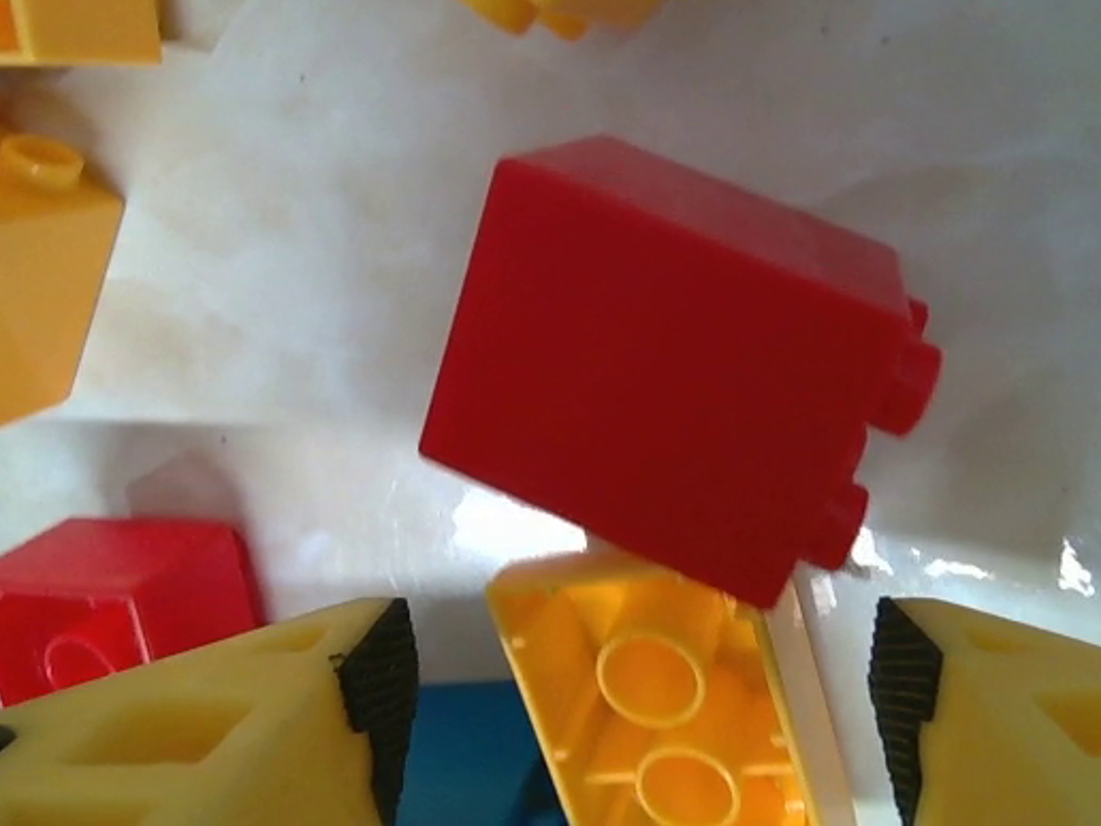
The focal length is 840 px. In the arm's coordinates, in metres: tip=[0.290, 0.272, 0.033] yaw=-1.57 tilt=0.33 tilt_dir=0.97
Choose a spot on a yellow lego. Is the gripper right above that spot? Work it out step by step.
Yellow lego: at (651, 722)
Where the gripper would land: (649, 632)
Offset right in the picture ~ 0.000 m
Offset up in the picture ~ -0.012 m
Picture right, in the arm's axes = (cos(yaw), sin(yaw)) = (cos(-1.57), sin(-1.57)) = (0.001, -1.000)
Picture up, in the arm's axes = (-sin(yaw), cos(yaw)) = (1.000, 0.001)
Move = offset right * picture right + offset up * picture up = 0.000 * (0.001, -1.000) + (-0.012) * (1.000, 0.001) = (-0.012, 0.000) m
Target = tip + move = (0.290, 0.272) + (-0.012, 0.000) = (0.278, 0.272) m
Distance to move = sqrt((-0.012)**2 + 0.000**2) = 0.012 m
Lined up (within 0.02 m)? 0.012 < 0.02, so yes
